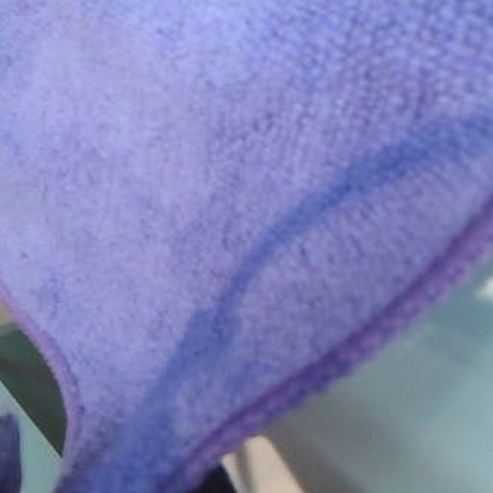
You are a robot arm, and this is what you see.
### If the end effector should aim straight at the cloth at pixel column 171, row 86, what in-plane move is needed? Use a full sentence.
Pointing the fingers straight at the cloth at pixel column 171, row 86 calls for a shift of 0.9 centimetres to the right and 3.1 centimetres up.

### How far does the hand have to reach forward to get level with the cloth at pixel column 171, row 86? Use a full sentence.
The forward offset of the cloth at pixel column 171, row 86 from the gripper's fingertips along the gripper's axis is 4.5 centimetres.

